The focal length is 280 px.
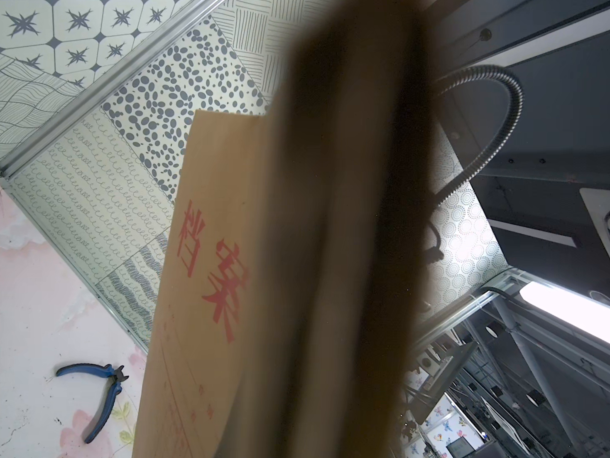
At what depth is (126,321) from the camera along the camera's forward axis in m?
0.72

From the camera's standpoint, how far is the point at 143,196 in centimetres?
66.3

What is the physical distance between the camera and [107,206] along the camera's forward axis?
2.131 feet

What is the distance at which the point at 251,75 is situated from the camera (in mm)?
658

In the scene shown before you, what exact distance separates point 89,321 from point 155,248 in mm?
213

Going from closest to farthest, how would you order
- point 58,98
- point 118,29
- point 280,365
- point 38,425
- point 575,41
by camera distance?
point 280,365
point 38,425
point 118,29
point 58,98
point 575,41

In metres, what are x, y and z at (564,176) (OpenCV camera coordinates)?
(1.829, -0.360, 2.317)

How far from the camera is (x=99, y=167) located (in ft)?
2.06

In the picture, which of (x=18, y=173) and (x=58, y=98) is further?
(x=18, y=173)

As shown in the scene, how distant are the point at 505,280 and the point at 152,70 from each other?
3.567 feet

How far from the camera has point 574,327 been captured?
2.352 feet

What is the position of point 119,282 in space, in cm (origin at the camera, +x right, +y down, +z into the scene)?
(-50.2, 13.6, 69.5)

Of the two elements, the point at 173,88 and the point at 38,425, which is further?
the point at 173,88

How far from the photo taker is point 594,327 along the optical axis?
695 mm

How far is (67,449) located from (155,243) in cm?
41.1

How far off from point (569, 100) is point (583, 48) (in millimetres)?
420

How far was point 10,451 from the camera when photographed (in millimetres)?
330

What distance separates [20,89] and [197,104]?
33.9cm

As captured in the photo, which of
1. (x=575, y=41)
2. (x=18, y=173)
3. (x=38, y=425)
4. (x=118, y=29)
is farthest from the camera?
(x=575, y=41)

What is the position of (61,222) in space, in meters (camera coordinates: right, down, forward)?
(-0.630, -0.014, 0.634)

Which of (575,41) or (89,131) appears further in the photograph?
(575,41)

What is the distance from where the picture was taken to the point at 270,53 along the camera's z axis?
0.66m

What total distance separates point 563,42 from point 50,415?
2312 mm
